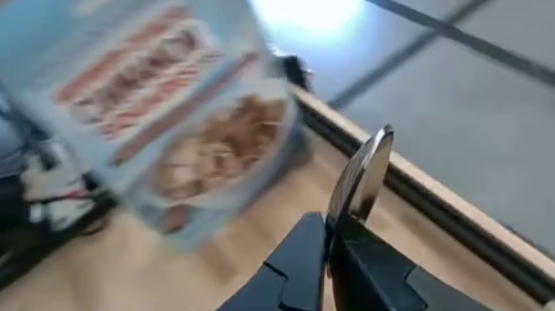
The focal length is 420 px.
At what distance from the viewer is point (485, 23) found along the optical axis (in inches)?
76.31

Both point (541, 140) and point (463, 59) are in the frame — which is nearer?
point (541, 140)

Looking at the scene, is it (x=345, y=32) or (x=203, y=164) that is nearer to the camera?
(x=203, y=164)

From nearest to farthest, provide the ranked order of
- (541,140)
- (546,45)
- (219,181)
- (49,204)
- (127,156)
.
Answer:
(127,156) < (219,181) < (49,204) < (541,140) < (546,45)

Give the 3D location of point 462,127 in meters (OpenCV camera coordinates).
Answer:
(0.718, -0.109, 1.601)

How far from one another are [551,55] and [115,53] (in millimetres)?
1903

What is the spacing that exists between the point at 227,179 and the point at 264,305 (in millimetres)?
409

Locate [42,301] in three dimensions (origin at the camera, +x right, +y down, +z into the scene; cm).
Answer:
(-28.9, 18.0, 51.8)

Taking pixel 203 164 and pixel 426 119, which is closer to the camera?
pixel 203 164

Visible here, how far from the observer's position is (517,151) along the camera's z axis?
1.462m

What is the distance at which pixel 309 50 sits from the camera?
7.227ft

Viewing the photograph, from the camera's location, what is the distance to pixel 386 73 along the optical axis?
1.923 meters

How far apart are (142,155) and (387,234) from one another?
10.39 inches

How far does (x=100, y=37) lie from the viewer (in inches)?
11.86

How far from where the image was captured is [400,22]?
2.139m

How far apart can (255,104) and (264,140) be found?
0.049 m

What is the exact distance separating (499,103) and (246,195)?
1.465m

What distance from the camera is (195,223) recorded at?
1.582ft

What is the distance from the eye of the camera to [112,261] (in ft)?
1.734

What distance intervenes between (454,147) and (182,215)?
1.339 m

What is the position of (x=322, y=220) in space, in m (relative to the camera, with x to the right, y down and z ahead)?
(0.011, 0.016, 0.100)

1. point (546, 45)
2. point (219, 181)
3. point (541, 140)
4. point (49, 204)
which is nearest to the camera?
point (219, 181)

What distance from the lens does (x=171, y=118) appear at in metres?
0.380
